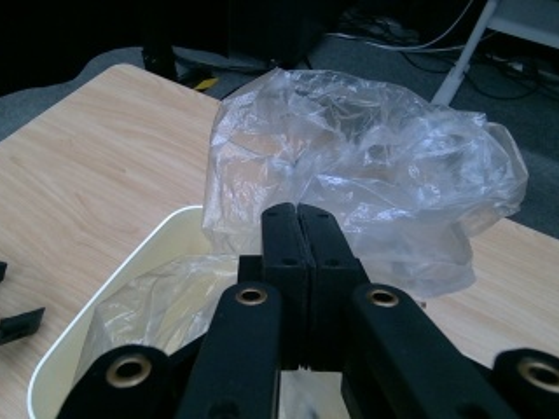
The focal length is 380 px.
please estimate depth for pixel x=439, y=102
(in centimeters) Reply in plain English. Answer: Approximately 158.6 cm.
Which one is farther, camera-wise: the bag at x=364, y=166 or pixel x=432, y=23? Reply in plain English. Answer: I think pixel x=432, y=23.
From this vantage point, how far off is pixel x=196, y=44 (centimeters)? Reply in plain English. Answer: Maybe 145.2 cm.
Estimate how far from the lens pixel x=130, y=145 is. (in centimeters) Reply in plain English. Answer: Maybe 48.5 cm.
